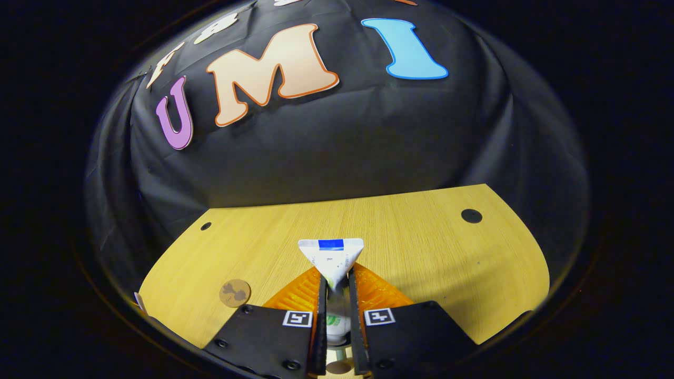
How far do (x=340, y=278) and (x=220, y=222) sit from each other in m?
0.62

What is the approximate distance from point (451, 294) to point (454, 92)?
50.3 cm

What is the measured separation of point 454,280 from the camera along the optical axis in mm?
188

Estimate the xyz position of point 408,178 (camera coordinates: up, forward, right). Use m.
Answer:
(0.049, 0.442, 0.198)

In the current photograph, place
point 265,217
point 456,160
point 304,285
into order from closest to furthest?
point 304,285 → point 456,160 → point 265,217

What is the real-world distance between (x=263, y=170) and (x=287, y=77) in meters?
0.31

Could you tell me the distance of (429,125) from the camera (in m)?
0.35

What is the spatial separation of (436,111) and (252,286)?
2.032 ft

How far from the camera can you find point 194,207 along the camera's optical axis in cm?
59.7

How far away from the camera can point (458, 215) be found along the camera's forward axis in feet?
1.04

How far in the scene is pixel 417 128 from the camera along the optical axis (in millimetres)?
359

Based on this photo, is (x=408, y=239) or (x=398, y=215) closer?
(x=408, y=239)

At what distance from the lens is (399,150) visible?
39.9cm

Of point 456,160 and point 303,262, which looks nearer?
point 303,262

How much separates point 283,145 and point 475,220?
524 millimetres

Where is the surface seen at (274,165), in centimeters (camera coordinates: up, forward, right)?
(9.5, 45.9, -18.5)

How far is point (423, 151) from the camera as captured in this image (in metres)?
0.39

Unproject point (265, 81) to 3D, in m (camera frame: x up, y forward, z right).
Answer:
(0.329, 0.315, -0.187)

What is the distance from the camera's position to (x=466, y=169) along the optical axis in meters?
0.40

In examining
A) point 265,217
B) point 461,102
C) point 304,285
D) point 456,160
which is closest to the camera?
point 304,285

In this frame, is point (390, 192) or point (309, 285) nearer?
point (309, 285)

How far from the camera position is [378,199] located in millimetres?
467

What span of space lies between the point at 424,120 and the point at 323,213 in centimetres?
39.0
